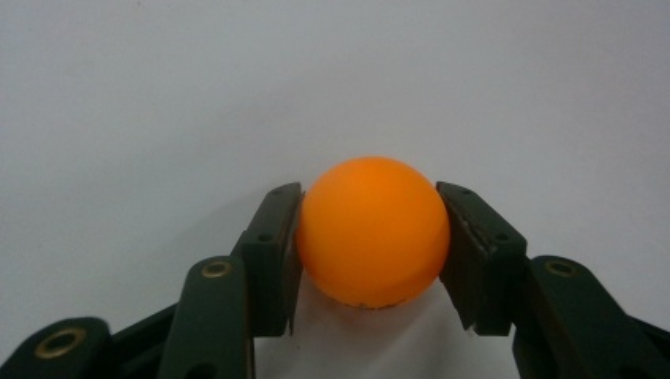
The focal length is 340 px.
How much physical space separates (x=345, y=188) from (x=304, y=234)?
14 millimetres

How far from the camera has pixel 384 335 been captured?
10.5 centimetres

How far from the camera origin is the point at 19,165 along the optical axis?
120mm

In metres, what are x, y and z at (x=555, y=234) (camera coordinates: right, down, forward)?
(0.085, 0.017, 0.132)

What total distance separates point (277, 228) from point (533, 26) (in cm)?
22.4

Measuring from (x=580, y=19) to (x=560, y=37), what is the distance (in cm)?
3.2

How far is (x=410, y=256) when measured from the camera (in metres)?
0.07

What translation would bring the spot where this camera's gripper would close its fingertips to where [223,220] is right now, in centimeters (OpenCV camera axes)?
(-4.8, 0.3, 0.5)

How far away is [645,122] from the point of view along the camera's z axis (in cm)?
17.5

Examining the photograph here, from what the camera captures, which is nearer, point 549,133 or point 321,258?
point 321,258

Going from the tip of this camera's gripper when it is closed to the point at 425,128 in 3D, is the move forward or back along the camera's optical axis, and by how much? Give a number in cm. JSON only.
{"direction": "forward", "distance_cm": 4.0}

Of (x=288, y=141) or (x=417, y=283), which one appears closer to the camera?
(x=417, y=283)

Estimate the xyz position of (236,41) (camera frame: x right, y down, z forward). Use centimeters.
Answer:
(-4.9, -7.3, 16.8)

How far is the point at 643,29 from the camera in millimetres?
226

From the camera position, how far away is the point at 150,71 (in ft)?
0.49

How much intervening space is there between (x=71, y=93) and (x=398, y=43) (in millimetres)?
154

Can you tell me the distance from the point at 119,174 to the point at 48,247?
0.03m

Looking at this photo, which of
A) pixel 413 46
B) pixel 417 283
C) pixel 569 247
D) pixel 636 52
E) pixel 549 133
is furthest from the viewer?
pixel 636 52

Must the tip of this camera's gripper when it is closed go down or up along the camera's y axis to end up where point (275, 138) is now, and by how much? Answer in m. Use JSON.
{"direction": "up", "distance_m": 0.028}

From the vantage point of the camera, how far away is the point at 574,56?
0.655 feet

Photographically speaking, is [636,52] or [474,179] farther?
[636,52]

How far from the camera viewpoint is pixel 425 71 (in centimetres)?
17.5

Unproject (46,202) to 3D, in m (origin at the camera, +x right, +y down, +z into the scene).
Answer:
(-0.097, 0.004, 0.114)

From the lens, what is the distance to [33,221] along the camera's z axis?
0.11 m

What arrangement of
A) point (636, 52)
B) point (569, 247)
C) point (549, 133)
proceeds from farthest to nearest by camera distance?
1. point (636, 52)
2. point (549, 133)
3. point (569, 247)

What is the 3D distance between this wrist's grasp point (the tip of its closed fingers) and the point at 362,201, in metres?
0.04

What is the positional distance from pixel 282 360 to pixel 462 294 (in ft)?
0.18
